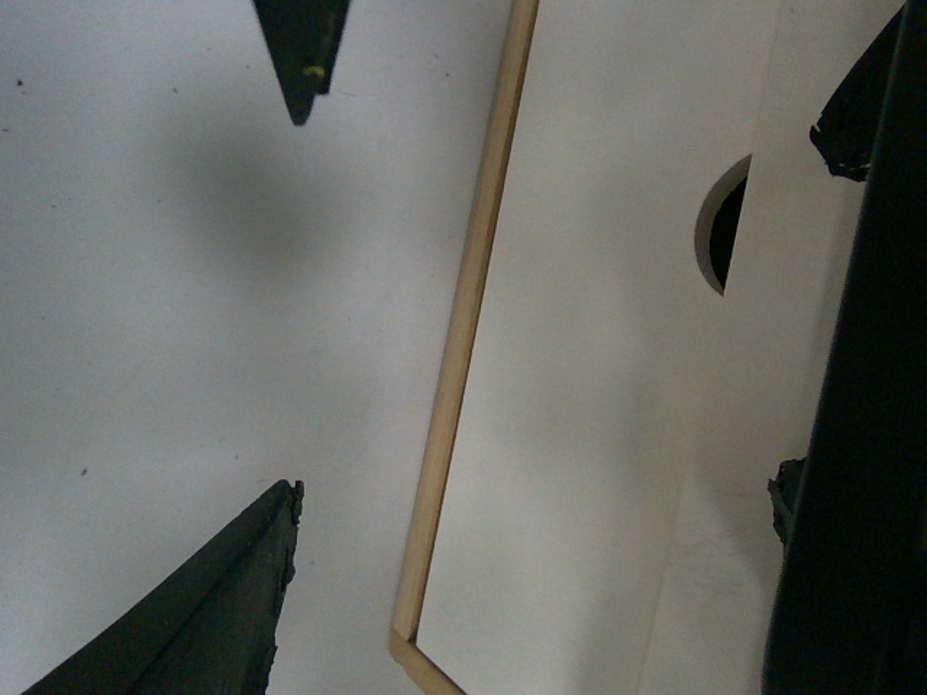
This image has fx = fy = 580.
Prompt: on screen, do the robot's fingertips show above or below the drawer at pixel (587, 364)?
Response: below

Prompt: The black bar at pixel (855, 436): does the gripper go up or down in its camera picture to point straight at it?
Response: up

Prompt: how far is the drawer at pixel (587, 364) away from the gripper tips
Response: 8.1 cm

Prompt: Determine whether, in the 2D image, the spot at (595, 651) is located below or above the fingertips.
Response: below

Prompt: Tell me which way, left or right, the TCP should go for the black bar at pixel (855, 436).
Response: right

